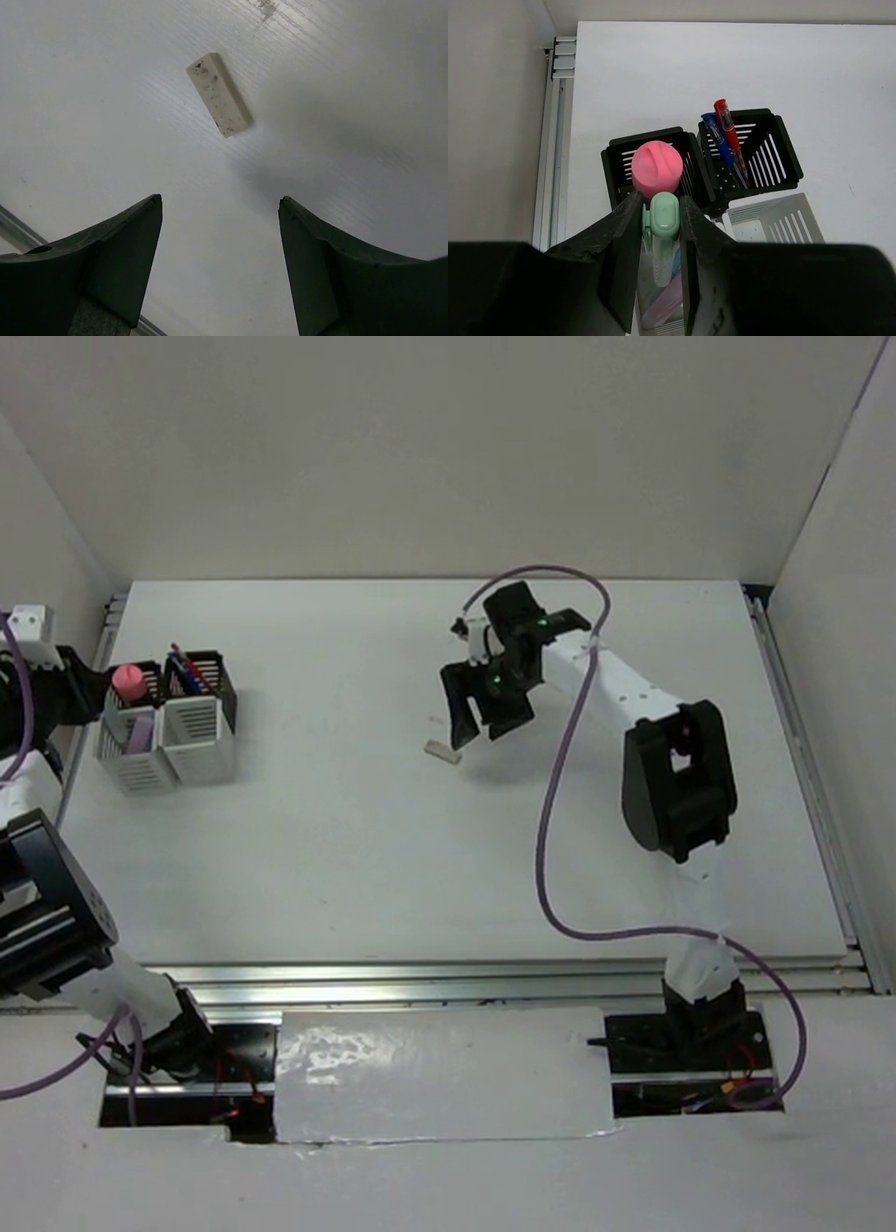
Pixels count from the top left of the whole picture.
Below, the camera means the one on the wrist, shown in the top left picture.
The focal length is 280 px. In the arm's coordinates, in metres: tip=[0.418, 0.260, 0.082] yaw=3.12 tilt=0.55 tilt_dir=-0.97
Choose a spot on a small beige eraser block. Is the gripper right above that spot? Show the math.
Small beige eraser block: pixel (218, 93)
Where the gripper would land: (252, 158)
Error right in the image: about -0.021 m
Error up in the image: about 0.048 m
Image right, in the arm's axes = (cos(yaw), sin(yaw)) = (cos(3.12), sin(3.12)) = (-1.000, 0.022)
Image up, in the arm's axes = (-sin(yaw), cos(yaw)) = (-0.022, -1.000)
Move = error right * image right + error up * image up = -0.021 * (-1.000, 0.022) + 0.048 * (-0.022, -1.000) = (0.020, -0.048) m
New position = tip + move = (0.418, 0.260) + (0.020, -0.048) = (0.438, 0.212) m
Distance to move = sqrt(0.020^2 + (-0.048)^2) = 0.052 m
Lined up (within 0.02 m)? 0.052 >= 0.02, so no
